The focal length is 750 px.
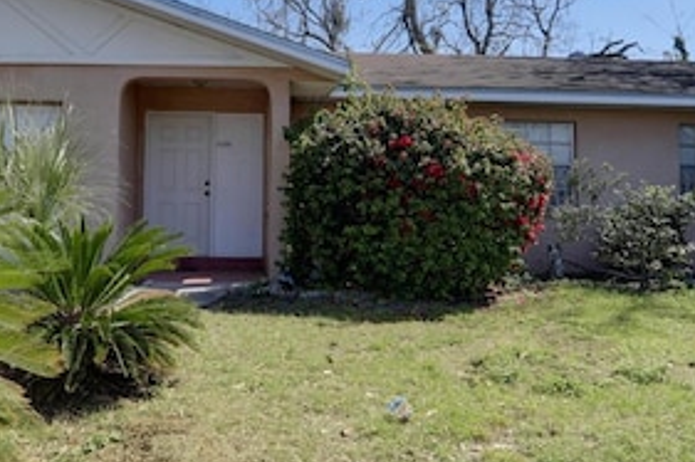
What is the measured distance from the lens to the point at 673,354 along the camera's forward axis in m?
7.51

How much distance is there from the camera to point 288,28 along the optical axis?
97.8ft

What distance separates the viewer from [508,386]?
6.33m

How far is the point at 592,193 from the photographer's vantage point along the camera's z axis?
39.7ft

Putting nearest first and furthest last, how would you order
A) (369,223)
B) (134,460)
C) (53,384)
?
(134,460), (53,384), (369,223)

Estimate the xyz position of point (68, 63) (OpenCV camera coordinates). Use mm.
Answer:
(-3904, -2341, 9950)

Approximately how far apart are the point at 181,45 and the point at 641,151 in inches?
309

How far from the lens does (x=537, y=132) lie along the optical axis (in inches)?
504

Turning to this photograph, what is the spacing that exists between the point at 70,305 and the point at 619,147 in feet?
33.5

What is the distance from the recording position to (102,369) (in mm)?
5554

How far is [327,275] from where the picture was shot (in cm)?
1021

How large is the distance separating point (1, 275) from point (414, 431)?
10.1 ft

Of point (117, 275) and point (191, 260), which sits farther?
point (191, 260)

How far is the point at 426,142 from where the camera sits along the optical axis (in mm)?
9605

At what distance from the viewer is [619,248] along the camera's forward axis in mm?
11459

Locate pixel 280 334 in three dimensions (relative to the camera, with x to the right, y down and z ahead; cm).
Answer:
(-72, 105, 790)

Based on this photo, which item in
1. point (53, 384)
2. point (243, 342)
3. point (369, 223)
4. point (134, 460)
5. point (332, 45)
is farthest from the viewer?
point (332, 45)

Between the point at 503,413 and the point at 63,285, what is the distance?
3.29 m

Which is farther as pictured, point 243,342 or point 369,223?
point 369,223

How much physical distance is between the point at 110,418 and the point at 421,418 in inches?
85.7

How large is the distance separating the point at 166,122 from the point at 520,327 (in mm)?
6998

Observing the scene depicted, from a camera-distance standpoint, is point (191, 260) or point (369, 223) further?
point (191, 260)

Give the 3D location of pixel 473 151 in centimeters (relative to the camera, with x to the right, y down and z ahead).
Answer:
(155, -103, 969)
